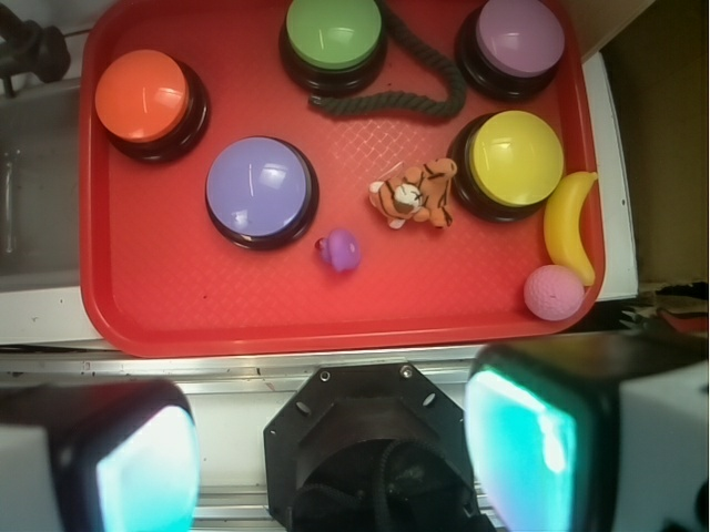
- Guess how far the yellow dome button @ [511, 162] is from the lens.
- about 25 centimeters
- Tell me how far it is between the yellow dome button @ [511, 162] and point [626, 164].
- about 14 centimeters
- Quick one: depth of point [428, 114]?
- about 28 centimeters
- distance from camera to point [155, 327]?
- about 28 centimeters
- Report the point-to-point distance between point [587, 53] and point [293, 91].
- about 24 centimeters
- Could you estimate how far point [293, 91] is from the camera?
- about 28 centimeters
